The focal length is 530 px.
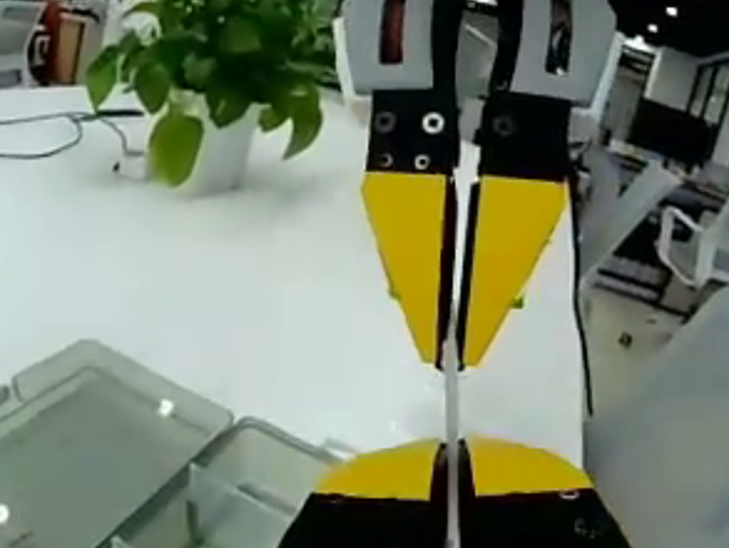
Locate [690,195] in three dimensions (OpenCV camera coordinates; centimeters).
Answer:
(178.1, -39.7, 246.6)

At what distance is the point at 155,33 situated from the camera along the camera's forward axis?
1.869 ft

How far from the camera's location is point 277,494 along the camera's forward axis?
258 mm

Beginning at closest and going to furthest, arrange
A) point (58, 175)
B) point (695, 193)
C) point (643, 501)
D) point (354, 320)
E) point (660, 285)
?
1. point (643, 501)
2. point (354, 320)
3. point (58, 175)
4. point (695, 193)
5. point (660, 285)

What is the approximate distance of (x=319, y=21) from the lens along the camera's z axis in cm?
62.8

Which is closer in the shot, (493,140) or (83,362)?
(493,140)

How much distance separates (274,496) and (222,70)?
493 millimetres

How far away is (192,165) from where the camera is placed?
2.007 feet

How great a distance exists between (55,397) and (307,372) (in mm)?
184

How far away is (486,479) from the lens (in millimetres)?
91

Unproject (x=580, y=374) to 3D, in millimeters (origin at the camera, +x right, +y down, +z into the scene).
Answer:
(199, 99, 459)

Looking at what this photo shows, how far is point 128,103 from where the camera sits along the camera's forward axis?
1020 millimetres

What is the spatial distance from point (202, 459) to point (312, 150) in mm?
886

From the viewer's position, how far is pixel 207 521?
0.232m

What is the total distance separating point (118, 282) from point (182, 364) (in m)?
0.121

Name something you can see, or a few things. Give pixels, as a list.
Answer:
- box (140, 494)
- divider (454, 404)

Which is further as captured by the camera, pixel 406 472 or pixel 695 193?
pixel 695 193

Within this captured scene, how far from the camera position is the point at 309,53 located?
62.1cm
